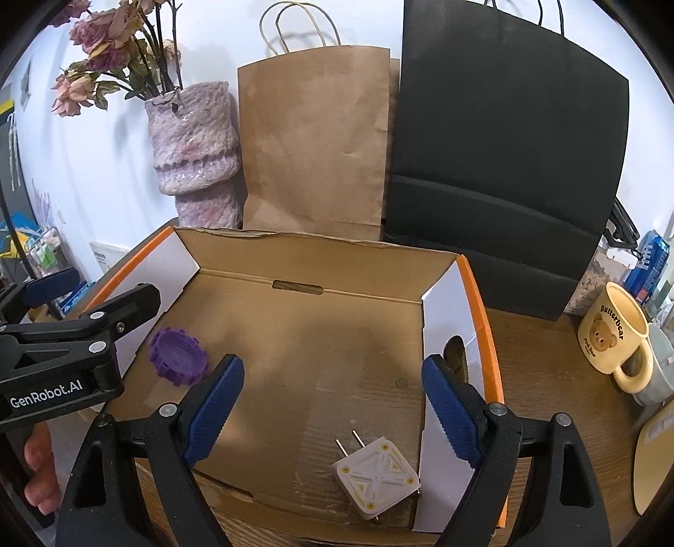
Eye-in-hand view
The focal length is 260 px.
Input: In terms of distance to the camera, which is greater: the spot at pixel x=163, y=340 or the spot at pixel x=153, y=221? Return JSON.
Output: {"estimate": "spot at pixel x=153, y=221"}
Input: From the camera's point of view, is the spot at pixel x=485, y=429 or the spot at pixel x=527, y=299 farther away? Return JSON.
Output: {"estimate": "spot at pixel x=527, y=299"}
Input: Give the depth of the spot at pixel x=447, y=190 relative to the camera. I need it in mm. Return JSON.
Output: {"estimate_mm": 209}
